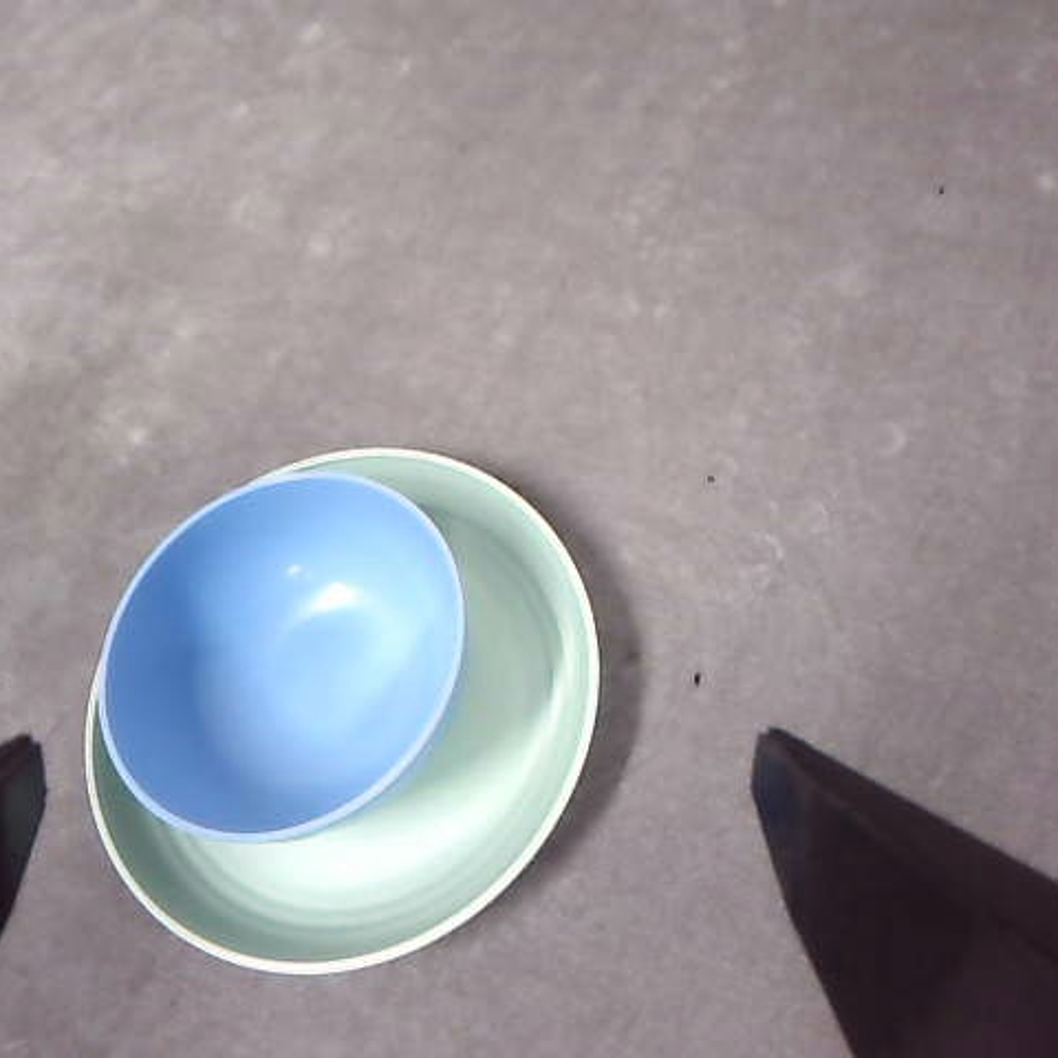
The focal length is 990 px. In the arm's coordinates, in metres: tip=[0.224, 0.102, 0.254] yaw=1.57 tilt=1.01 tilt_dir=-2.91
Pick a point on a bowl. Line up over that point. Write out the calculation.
Bowl: pixel (278, 653)
Where the gripper would land: (657, 1029)
Error right in the picture: about -0.128 m
Error up in the picture: about 0.139 m
Picture right, in the arm's axes = (cos(yaw), sin(yaw)) = (cos(1.57), sin(1.57)) = (0.001, 1.000)
Picture up, in the arm's axes = (-sin(yaw), cos(yaw)) = (-1.000, 0.001)
Move = error right * picture right + error up * picture up = -0.128 * (0.001, 1.000) + 0.139 * (-1.000, 0.001) = (-0.139, -0.128) m
New position = tip + move = (0.224, 0.102) + (-0.139, -0.128) = (0.085, -0.026) m
Distance to move = sqrt((-0.139)^2 + (-0.128)^2) = 0.189 m
Lined up before moving (within 0.02 m)? 0.189 >= 0.02, so no
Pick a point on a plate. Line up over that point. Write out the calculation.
Plate: pixel (514, 750)
Where the gripper would land: (657, 1029)
Error right in the picture: about -0.036 m
Error up in the picture: about 0.090 m
Picture right, in the arm's axes = (cos(yaw), sin(yaw)) = (cos(1.57), sin(1.57)) = (0.001, 1.000)
Picture up, in the arm's axes = (-sin(yaw), cos(yaw)) = (-1.000, 0.001)
Move = error right * picture right + error up * picture up = -0.036 * (0.001, 1.000) + 0.090 * (-1.000, 0.001) = (-0.090, -0.036) m
New position = tip + move = (0.224, 0.102) + (-0.090, -0.036) = (0.134, 0.066) m
Distance to move = sqrt((-0.090)^2 + (-0.036)^2) = 0.097 m
Lined up before moving (within 0.02 m)? 0.097 >= 0.02, so no
